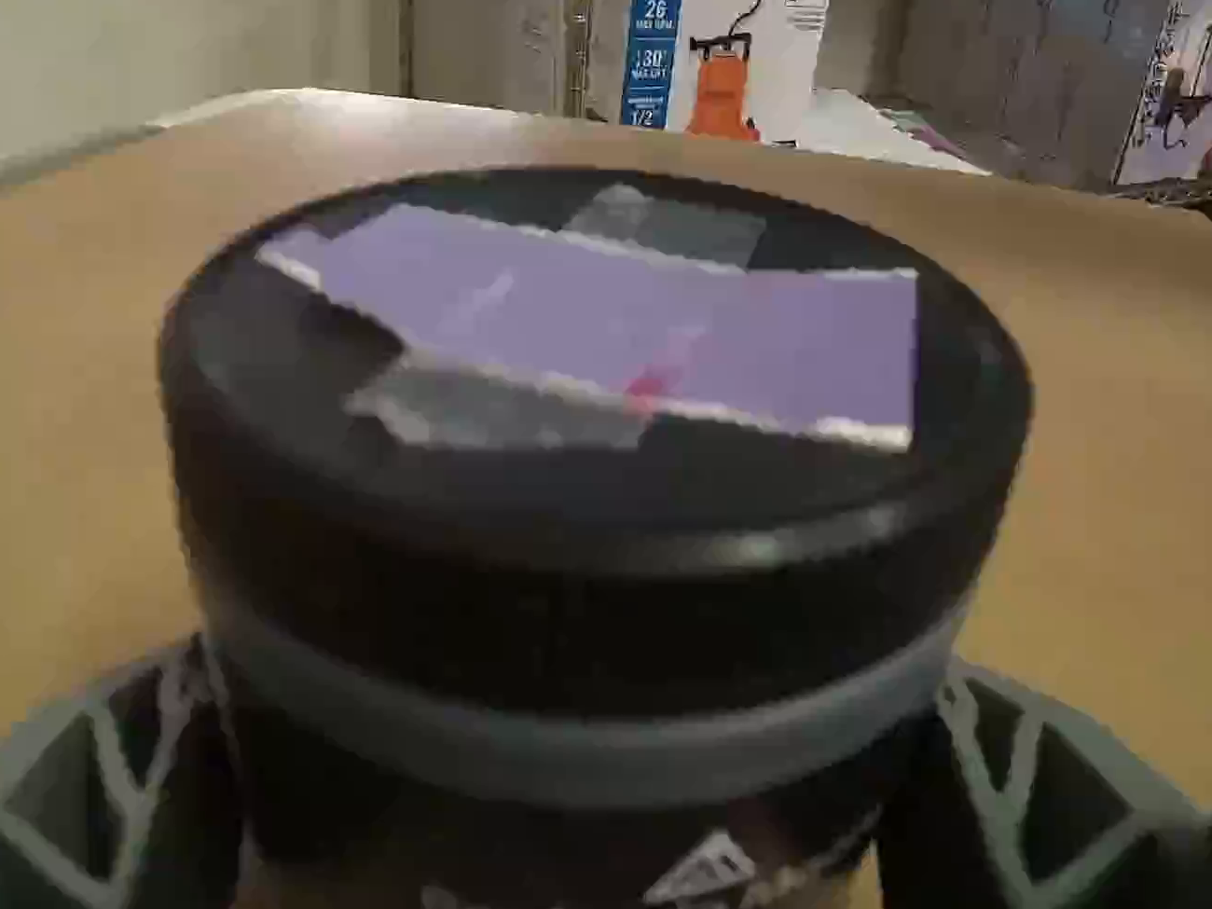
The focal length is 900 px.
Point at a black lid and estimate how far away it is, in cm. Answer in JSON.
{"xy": [714, 565], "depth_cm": 5.5}
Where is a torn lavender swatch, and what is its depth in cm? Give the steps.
Location: (797, 353)
Endpoints: (299, 280), (913, 361)
Size in pixels = √((913 - 299)² + (361 - 280)²) = 619 px
Physical size ≈ 5.3 cm
Distance = focal length · physical size / size in pixels = 900 · 5.3 / 619 = 7.7 cm
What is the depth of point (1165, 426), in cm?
22.2
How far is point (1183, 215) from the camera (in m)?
0.39
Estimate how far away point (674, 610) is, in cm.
5.6
